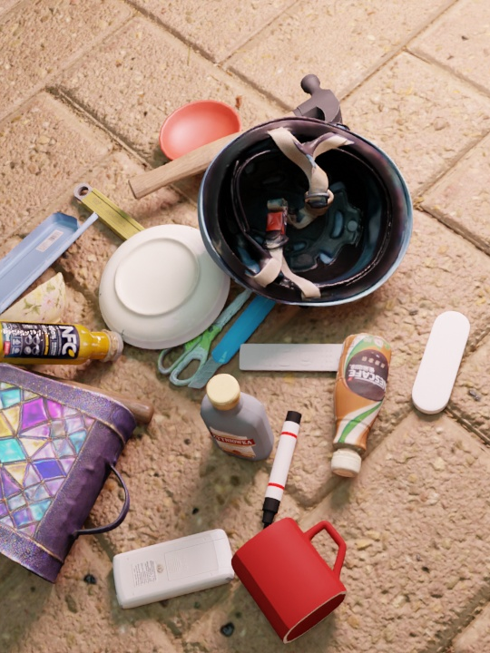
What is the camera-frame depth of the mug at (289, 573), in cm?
88.5
